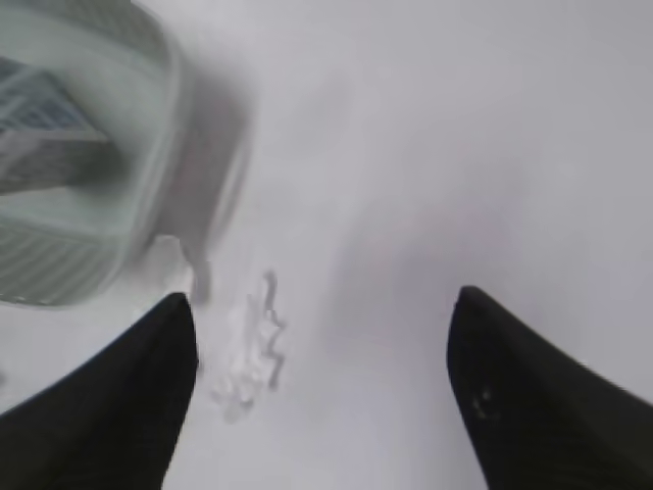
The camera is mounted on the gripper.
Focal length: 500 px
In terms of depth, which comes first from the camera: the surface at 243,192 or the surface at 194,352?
The surface at 194,352.
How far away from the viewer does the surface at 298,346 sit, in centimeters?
Approx. 32.7 cm.
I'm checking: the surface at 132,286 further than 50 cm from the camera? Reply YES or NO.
NO.
